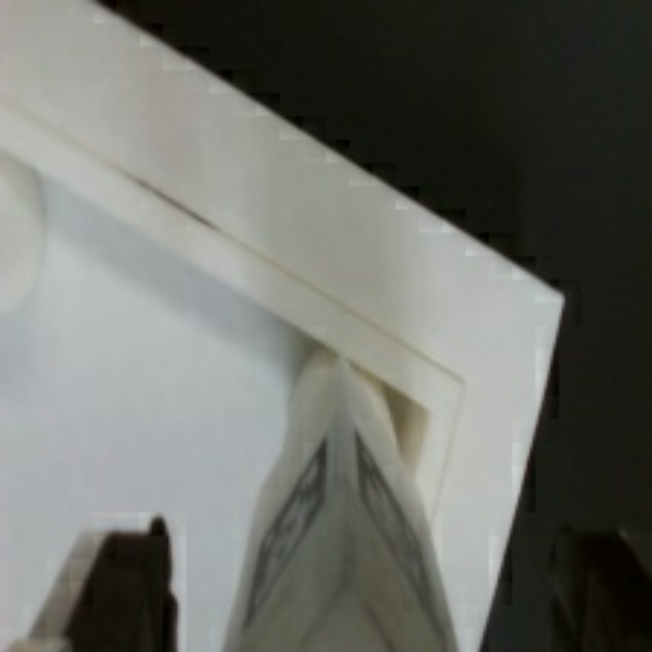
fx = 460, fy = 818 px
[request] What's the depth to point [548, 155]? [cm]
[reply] ~14.2 centimetres
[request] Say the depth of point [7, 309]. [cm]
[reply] ~13.7 centimetres
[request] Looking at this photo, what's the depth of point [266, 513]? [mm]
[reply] ~100 millimetres
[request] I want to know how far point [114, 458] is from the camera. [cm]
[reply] ~14.9 centimetres
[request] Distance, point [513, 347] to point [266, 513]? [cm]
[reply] ~6.8 centimetres
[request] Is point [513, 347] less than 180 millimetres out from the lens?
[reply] yes
